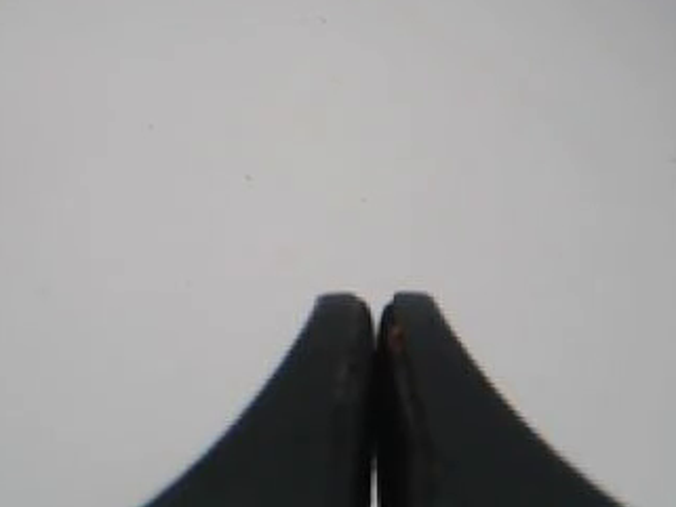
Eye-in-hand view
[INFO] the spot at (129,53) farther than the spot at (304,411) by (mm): 455
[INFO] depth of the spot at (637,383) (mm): 387
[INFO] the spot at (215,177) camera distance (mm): 464
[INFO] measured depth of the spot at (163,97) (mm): 513
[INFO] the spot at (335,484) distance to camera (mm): 79
